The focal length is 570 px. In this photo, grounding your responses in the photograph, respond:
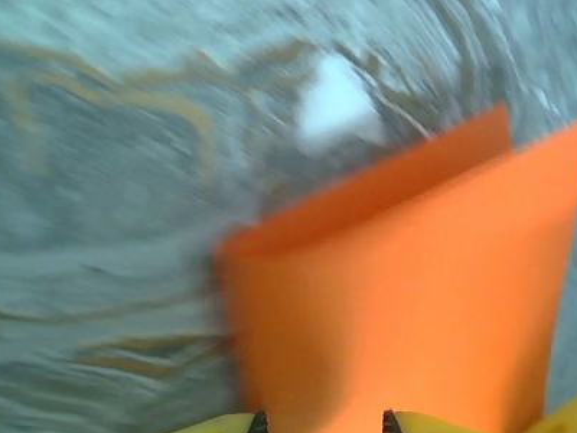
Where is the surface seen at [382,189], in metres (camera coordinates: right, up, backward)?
(0.019, 0.005, -0.113)

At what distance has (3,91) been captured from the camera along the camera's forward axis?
2.73 inches

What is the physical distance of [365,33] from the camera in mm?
107

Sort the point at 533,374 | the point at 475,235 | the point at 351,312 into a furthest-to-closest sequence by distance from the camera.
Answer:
the point at 533,374 > the point at 475,235 > the point at 351,312

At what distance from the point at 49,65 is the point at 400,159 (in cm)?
6.9

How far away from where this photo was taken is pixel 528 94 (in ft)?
0.481

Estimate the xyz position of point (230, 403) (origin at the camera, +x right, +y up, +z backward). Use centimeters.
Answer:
(-1.0, -3.1, -9.4)

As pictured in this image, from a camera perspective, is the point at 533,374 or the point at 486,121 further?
the point at 533,374

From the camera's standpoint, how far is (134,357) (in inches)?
3.25

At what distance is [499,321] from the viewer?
14.3cm

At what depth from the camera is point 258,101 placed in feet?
0.305

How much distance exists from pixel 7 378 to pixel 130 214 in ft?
0.085

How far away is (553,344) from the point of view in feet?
0.549

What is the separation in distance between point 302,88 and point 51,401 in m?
0.062

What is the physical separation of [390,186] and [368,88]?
0.066ft

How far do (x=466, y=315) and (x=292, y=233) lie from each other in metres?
0.057

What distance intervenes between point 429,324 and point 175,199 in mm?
66

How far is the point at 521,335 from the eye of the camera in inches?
5.95

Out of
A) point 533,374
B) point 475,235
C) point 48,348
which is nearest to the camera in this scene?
point 48,348

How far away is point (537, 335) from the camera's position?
6.22 inches

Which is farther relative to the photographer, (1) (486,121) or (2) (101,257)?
(1) (486,121)

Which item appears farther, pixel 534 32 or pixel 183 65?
pixel 534 32

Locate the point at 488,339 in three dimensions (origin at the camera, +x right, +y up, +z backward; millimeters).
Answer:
(51, -31, -140)
